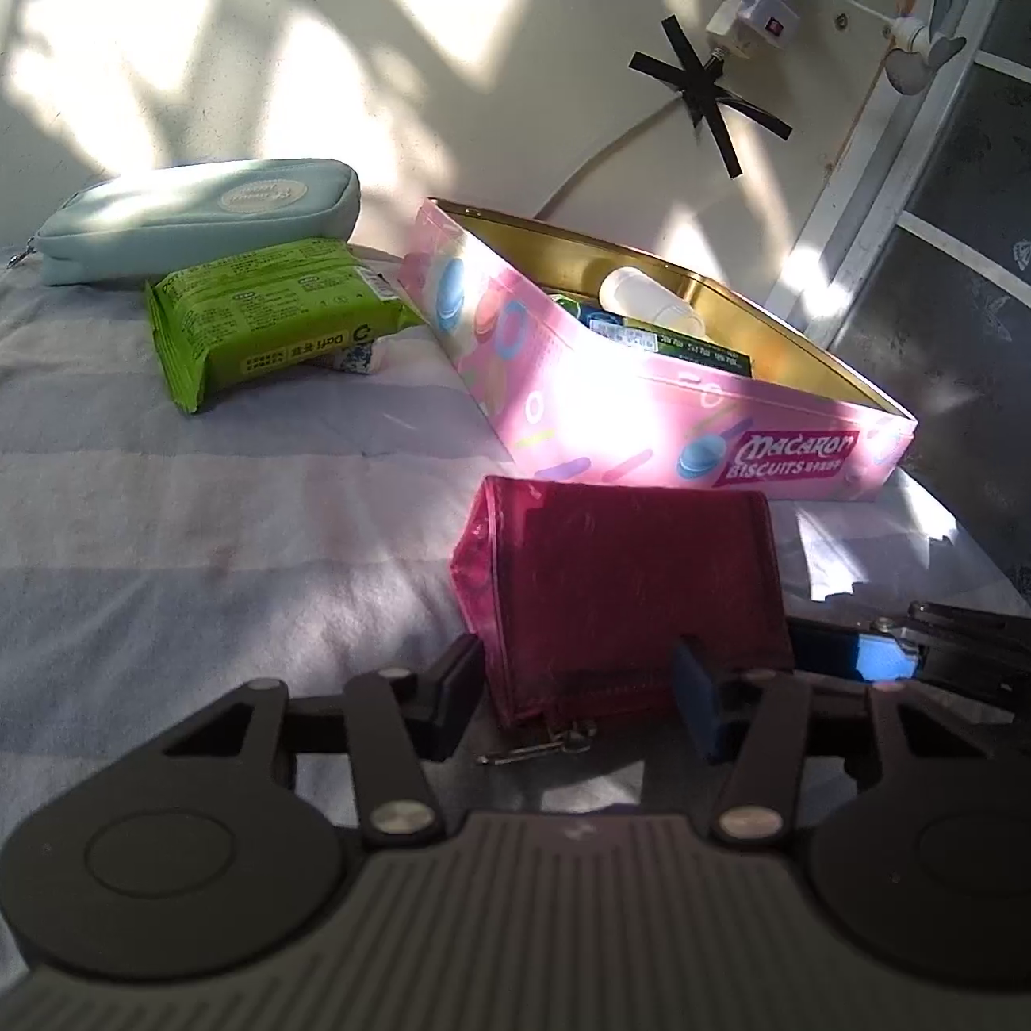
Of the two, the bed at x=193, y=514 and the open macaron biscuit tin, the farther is the open macaron biscuit tin.
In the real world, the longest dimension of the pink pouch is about 3.8 in.
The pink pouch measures 2.4 in across.
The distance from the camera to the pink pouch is 5.9 in.
